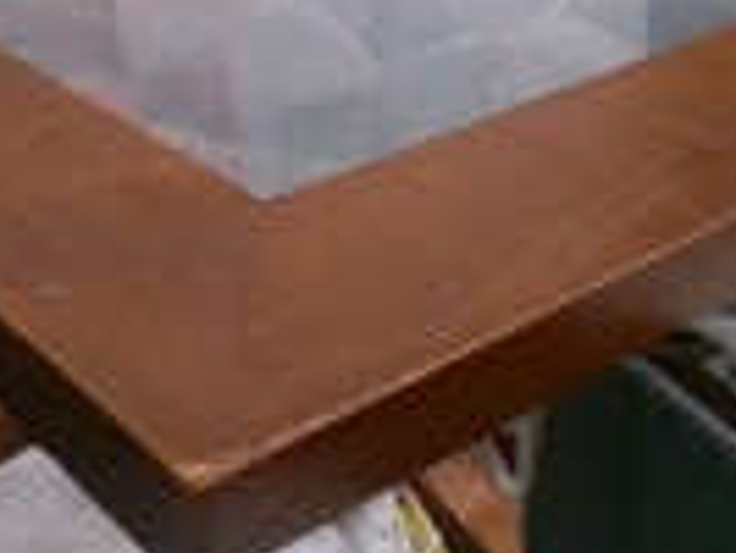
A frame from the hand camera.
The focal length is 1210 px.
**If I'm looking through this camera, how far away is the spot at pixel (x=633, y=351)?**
Maybe 9.0 cm.

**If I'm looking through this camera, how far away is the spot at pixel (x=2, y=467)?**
Maybe 13.2 cm.

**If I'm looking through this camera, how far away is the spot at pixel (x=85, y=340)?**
Maybe 7.2 cm.

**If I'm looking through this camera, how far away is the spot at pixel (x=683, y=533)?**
Maybe 8.4 cm.

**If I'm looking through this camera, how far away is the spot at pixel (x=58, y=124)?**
Maybe 9.2 cm.

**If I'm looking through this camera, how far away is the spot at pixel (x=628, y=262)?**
Maybe 8.5 cm.

